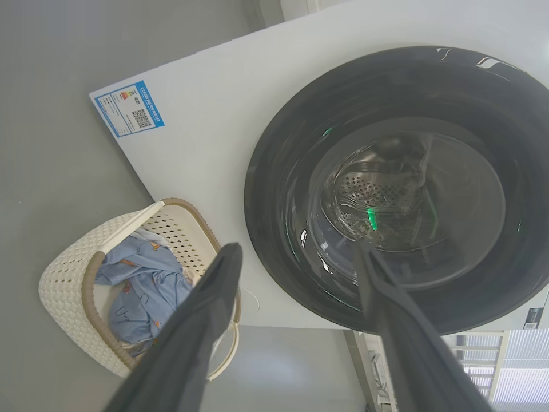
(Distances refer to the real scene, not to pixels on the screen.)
- Give me the direct distance from the point at (267,188) to the point at (465,169).
- 28.1 cm
- What distance is the point at (14,204) from the camera at?
- 36.9 cm
- How far off is the point at (171,171) from the point at (14,204)?
- 19.7 cm
- Tell me which of the point at (132,154) and the point at (370,259) is more distant from the lens.
- the point at (132,154)
- camera to the point at (465,169) distance pls
- 36.6 cm
- What's the distance to the point at (422,175) from the camera position?
- 41.2 cm
- Let me know the depth of the point at (267,188).
- 41.4 cm
